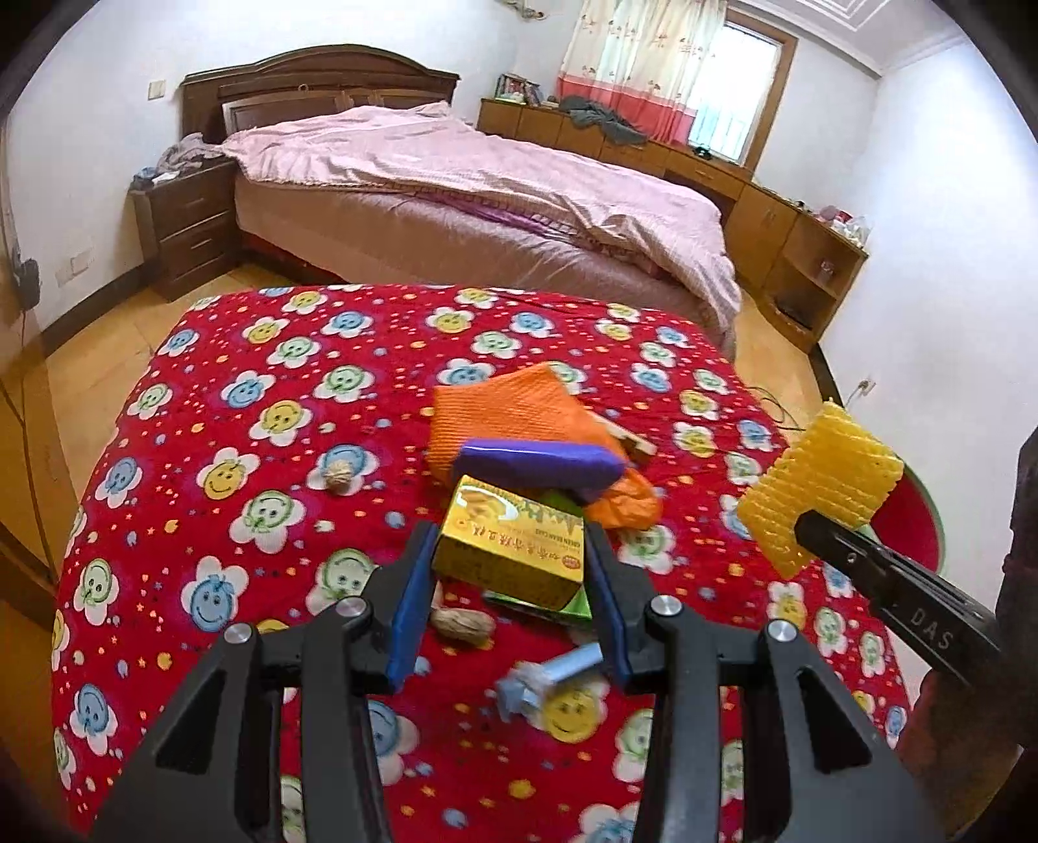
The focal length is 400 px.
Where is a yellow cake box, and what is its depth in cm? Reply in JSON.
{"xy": [513, 545], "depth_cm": 10.1}
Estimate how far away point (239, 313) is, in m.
0.287
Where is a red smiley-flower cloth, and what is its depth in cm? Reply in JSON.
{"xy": [211, 522], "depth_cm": 16.2}
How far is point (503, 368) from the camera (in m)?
0.298
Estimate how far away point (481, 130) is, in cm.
283.8
